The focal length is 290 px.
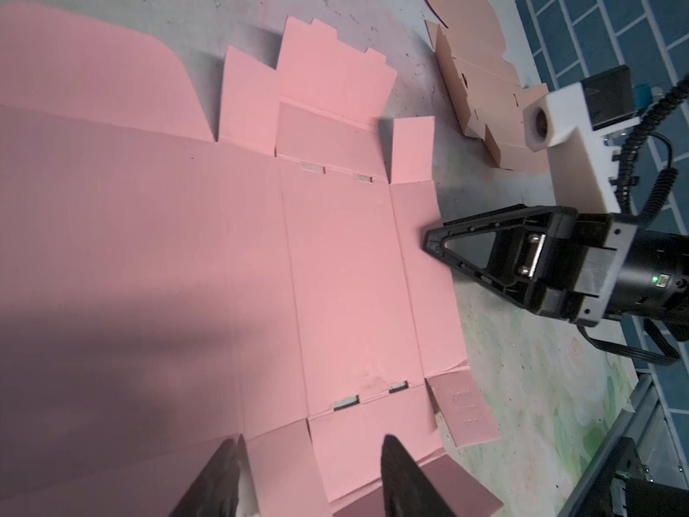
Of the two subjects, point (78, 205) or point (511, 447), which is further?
point (511, 447)

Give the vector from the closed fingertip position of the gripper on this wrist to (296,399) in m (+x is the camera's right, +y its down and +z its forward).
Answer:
(-0.014, 0.015, 0.064)

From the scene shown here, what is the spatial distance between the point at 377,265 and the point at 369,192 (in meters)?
0.055

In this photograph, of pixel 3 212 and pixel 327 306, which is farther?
pixel 327 306

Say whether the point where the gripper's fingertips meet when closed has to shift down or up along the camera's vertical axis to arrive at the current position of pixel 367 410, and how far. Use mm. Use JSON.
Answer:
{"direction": "down", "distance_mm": 32}

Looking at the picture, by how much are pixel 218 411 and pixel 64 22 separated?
0.190m

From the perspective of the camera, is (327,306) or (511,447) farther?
(511,447)

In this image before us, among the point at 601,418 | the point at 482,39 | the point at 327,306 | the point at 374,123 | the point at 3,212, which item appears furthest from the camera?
the point at 482,39

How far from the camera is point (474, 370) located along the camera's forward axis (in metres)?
0.263

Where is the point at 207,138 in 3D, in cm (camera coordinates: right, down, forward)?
(-7.9, -6.3, 16.1)

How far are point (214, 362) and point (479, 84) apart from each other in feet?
1.483

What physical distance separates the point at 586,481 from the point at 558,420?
7.0 cm

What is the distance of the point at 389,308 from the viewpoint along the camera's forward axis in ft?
0.707

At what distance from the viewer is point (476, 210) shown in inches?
13.24

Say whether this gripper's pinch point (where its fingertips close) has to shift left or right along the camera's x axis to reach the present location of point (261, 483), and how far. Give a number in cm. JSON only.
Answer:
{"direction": "left", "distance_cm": 2.7}

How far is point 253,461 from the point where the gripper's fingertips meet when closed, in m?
0.061

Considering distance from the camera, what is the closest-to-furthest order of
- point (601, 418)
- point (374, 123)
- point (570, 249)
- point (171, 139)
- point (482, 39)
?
point (171, 139) → point (570, 249) → point (374, 123) → point (601, 418) → point (482, 39)

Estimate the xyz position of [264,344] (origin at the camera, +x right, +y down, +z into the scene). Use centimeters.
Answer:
(-4.4, 4.4, 15.0)

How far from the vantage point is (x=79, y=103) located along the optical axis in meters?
0.127

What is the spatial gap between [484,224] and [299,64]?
0.167m

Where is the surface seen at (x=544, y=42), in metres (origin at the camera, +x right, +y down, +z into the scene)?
(0.387, -0.394, 0.665)

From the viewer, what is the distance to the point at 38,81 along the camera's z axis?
0.390 feet

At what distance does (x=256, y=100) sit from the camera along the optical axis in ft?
0.585

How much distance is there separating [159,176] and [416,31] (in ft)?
1.101

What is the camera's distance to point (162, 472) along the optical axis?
0.349 feet

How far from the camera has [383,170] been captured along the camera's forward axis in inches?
9.91

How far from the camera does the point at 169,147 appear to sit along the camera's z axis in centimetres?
14.7
